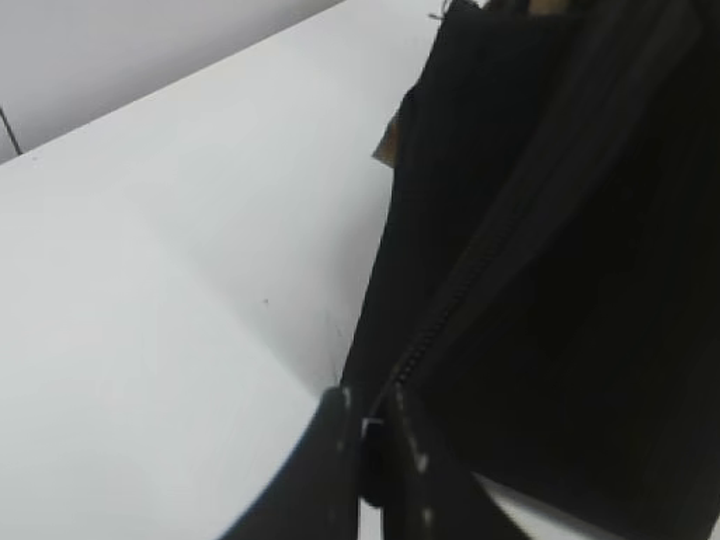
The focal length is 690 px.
Input: What's the distance to pixel <281, 103> from the camera position?
Output: approximately 18.6 in
Input: What's the distance to pixel <232, 145> from the camera position?
Output: approximately 17.5 in
Input: What's the distance to pixel <275, 439> from the camera position?
Output: approximately 12.8 in
Input: What's the distance to pixel <281, 305> from the camera position?
Output: approximately 14.6 in
Input: What's the distance to pixel <420, 438> from the camera position?
Output: approximately 3.9 in
Input: What's the distance to pixel <317, 227> from the camera position?
Output: approximately 16.0 in
Input: Would you say pixel <274, 260> sits under 8 in away from the camera? Reply YES or NO.
Output: NO
